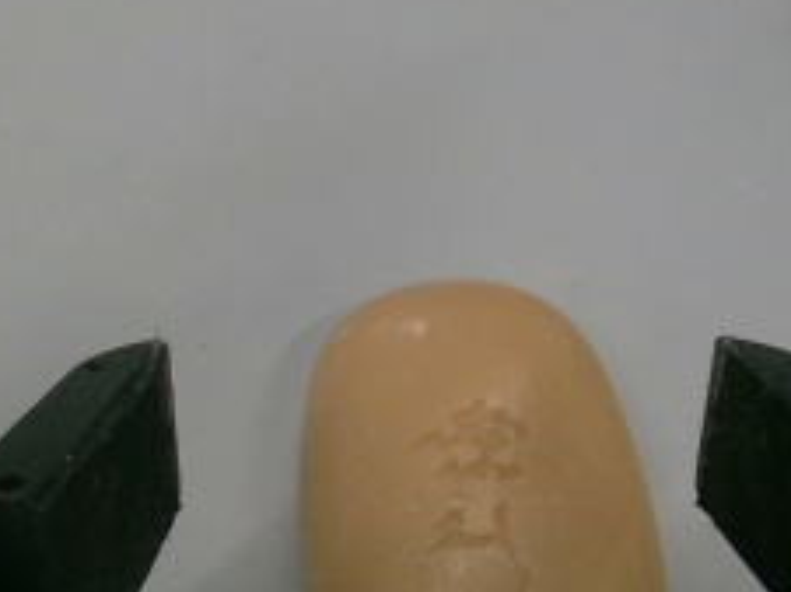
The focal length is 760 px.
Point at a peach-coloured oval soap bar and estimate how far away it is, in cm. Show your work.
Location: (481, 541)
Endpoints: (302, 523), (652, 523)
Apparent span = 652 - 302 = 350 px
Physical span ~ 5.7 cm
Distance from the camera = focal length * physical span / apparent span = 760 * 5.7 / 350 = 12.4 cm
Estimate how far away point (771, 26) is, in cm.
20.7
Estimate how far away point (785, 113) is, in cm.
19.0
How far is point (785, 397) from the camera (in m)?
0.082
